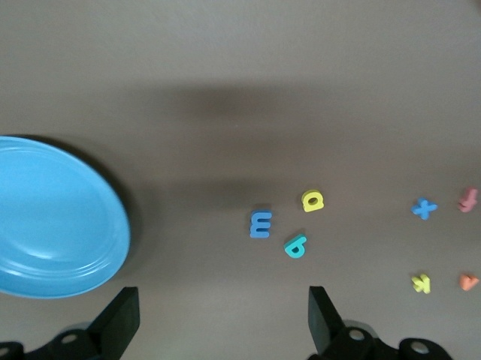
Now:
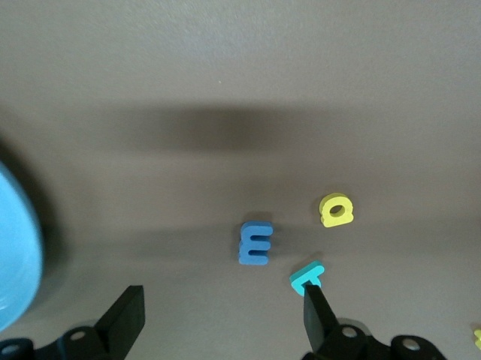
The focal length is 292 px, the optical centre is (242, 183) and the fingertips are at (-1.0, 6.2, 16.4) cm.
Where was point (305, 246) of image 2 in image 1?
[293, 224]
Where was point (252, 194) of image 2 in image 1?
[258, 192]
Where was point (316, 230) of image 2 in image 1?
[300, 214]
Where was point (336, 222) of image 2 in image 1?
[312, 208]
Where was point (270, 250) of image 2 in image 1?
[270, 227]
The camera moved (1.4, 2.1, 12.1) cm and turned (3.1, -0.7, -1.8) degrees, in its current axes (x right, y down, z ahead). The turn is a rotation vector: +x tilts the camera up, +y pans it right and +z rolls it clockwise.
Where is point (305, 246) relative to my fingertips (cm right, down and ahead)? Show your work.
In image 1: (293, 224)
Lens distortion: small
Corrected for the turn = (293, 224) rotated by (-3.1, 0.7, 1.8) degrees = (296, 242)
Disparity in x = 296 - 305 = -9 px, too small to triangulate
Depth by eye ≈ 24.0 cm
Right of the camera = (x - centre x) * depth / focal length = (305 - 242) * 24.0 / 292 = 5.2 cm
Down from the camera = (y - centre y) * depth / focal length = (246 - 183) * 24.0 / 292 = 5.2 cm
Offset = (right, down, depth) - fingertips = (5.2, 5.2, 24.0) - (-1.0, 6.2, 16.4) = (6.2, -1.0, 7.6) cm
If I closed now, would that point be between the fingertips? no
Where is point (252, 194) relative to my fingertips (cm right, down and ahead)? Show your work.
In image 1: (258, 192)
Lens distortion: small
Corrected for the turn = (258, 192) rotated by (-3.1, 0.7, 1.8) degrees = (261, 208)
Disparity in y = 208 - 194 = 14 px
Pixels from centre = 208 - 183 = 25 px
Depth = (focal length * move down - pixels from centre * move ahead) / disparity = (292 * 2.1 - 25 * 12.1) / 14 = (613.2 - 302.5) / 14 = 310.7 / 14 = 22.2 cm
Right of the camera = (x - centre x) * depth / focal length = (252 - 242) * 22.2 / 292 = 0.8 cm
Down from the camera = (y - centre y) * depth / focal length = (194 - 183) * 22.2 / 292 = 0.8 cm
Offset = (right, down, depth) - fingertips = (0.8, 0.8, 22.2) - (-1.0, 6.2, 16.4) = (1.8, -5.4, 5.8) cm
If I closed now, would that point be between the fingertips? no
